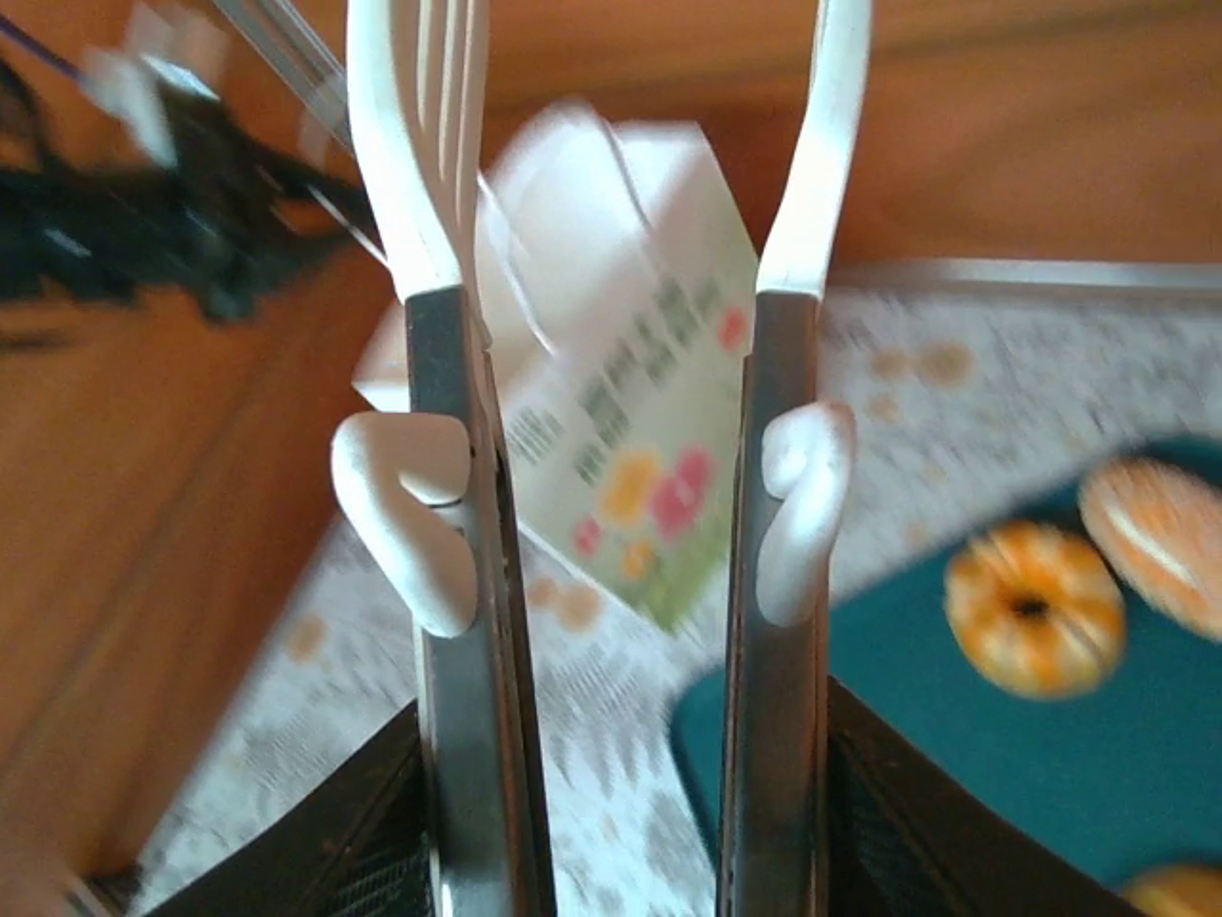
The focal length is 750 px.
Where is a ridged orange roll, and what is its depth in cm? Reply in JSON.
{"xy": [1033, 593], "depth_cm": 40.4}
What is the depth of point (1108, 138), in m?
0.461
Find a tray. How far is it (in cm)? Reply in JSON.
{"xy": [1110, 774], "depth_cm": 38.5}
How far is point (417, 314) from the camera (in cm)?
9.4
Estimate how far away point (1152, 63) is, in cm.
41.5
